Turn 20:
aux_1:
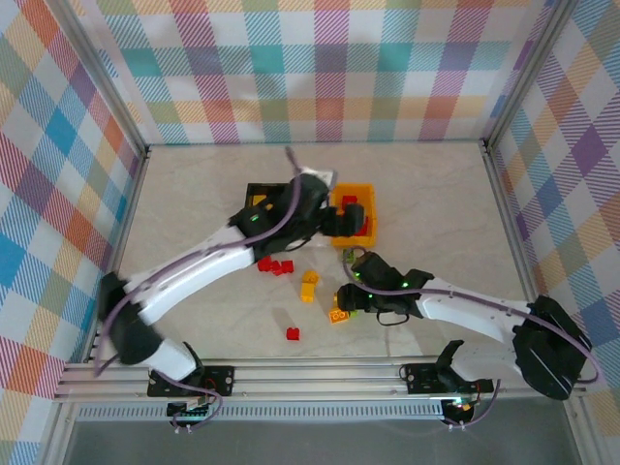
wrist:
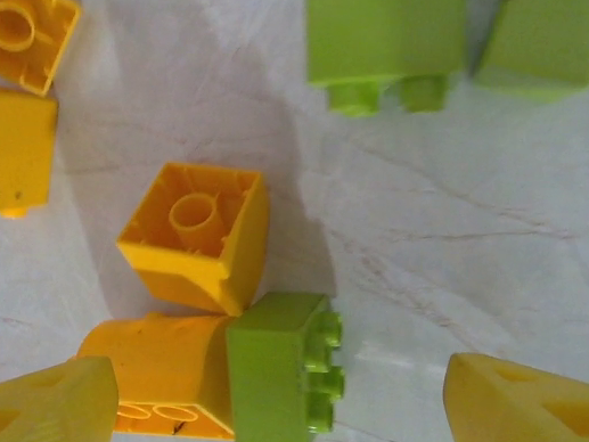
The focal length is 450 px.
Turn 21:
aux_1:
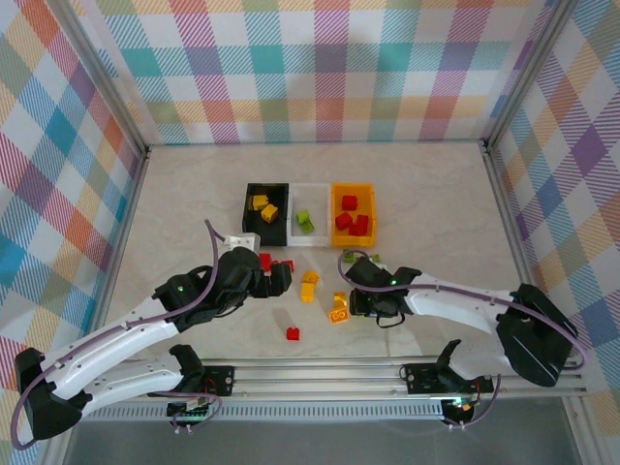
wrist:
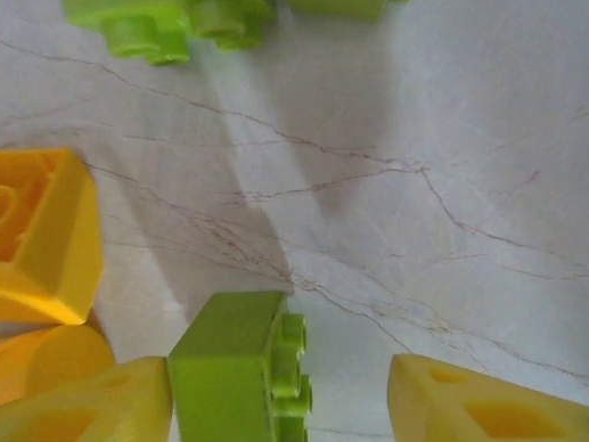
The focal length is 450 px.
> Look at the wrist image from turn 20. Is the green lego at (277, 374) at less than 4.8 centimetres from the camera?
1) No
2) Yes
1
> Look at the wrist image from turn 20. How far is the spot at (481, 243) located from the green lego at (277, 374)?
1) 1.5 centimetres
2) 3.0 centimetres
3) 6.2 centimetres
3
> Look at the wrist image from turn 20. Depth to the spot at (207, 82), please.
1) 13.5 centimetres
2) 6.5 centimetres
1
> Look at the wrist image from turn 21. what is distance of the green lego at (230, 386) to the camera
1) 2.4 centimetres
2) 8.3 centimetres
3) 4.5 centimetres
2
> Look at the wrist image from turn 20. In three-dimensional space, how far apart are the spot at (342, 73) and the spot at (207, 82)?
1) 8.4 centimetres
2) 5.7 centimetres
2
